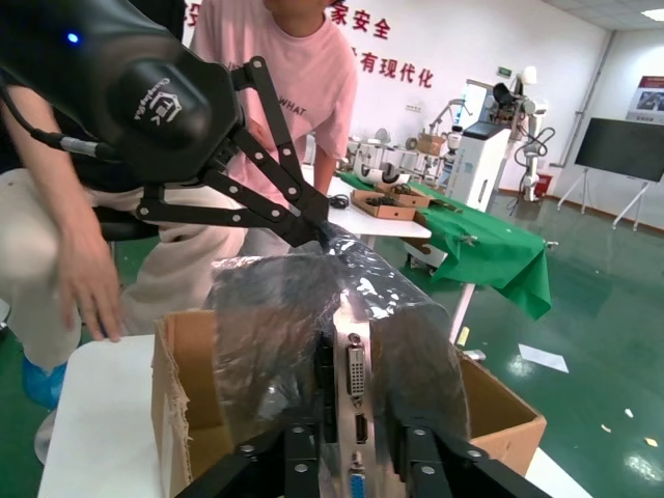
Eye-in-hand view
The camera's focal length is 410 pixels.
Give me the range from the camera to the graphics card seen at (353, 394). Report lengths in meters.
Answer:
0.146 m
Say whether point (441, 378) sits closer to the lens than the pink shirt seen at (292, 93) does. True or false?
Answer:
True
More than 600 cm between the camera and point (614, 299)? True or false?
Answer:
False
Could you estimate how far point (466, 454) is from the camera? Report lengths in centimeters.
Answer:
11.9 cm
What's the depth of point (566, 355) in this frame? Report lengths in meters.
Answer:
2.390 m
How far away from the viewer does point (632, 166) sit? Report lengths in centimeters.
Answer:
587.9 cm
